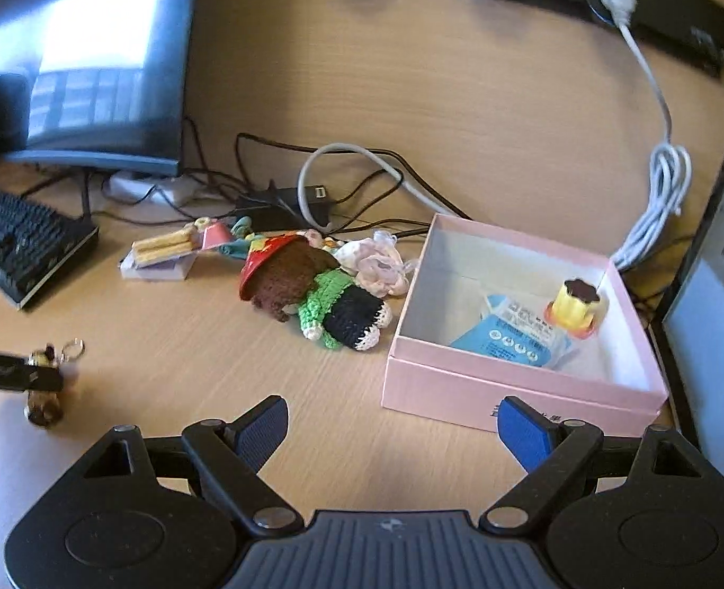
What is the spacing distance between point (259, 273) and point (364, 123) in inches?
9.46

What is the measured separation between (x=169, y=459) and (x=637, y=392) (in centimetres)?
26.6

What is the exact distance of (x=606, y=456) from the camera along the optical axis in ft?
0.244

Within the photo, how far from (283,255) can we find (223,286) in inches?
4.14

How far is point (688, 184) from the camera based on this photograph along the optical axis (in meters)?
0.294

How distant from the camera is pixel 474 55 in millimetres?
361

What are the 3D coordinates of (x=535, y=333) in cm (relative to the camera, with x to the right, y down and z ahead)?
(13.8, 3.0, 29.3)

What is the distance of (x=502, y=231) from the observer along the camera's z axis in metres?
0.391

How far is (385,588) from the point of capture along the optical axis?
0.134ft

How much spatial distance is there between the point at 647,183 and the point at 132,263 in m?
0.581

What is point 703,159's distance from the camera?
306 millimetres

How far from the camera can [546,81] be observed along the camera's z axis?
0.347 meters

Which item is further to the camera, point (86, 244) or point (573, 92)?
point (86, 244)

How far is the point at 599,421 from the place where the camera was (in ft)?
0.756

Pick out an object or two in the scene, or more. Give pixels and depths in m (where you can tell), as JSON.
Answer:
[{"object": "pink box", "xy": [497, 395]}, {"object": "pudding toy", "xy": [577, 307], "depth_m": 0.349}, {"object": "tabletop", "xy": [337, 418], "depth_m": 0.278}]

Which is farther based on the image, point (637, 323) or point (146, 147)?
point (146, 147)

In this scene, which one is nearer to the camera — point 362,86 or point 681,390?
point 681,390

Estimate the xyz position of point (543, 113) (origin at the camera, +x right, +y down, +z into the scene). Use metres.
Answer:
(0.193, -0.199, 0.368)
